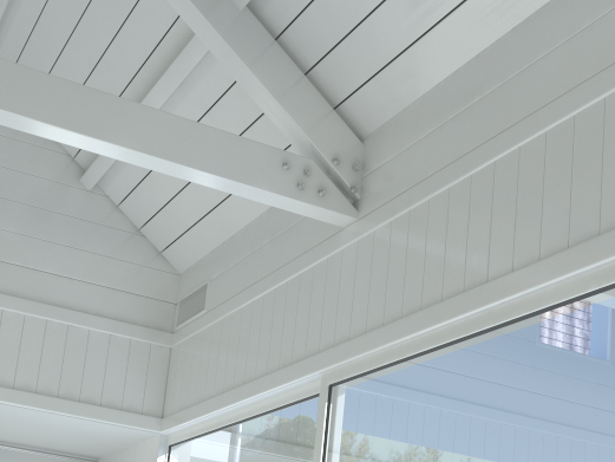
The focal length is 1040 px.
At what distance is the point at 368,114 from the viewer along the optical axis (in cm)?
480

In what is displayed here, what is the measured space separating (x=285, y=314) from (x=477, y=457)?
72.1 inches

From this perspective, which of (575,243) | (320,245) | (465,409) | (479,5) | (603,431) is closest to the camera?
(603,431)

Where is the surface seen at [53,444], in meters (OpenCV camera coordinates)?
(-1.80, 1.49, 7.16)

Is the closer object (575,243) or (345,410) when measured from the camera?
(575,243)

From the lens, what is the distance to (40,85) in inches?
166

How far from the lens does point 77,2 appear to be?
5631mm

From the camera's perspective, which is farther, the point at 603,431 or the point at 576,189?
the point at 576,189

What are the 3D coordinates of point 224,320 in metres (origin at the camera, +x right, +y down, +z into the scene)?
(-0.47, 0.50, 5.91)

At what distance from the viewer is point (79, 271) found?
6.49 m

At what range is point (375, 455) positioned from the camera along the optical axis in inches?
163

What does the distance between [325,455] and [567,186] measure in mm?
1670

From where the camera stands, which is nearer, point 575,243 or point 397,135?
point 575,243

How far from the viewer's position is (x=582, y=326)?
3278mm

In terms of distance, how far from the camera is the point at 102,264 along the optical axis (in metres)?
6.57

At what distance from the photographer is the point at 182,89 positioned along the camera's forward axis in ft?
18.2

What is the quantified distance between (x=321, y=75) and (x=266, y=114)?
0.30m

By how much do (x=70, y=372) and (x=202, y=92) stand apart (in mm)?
1958

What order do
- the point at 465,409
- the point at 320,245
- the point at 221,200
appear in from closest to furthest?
1. the point at 465,409
2. the point at 320,245
3. the point at 221,200

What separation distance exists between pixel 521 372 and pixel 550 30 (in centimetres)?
120

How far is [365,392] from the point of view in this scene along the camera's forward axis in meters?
4.34

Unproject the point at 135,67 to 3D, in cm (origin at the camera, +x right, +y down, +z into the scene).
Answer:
(-91, -84, 568)

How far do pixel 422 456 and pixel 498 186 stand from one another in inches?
40.0
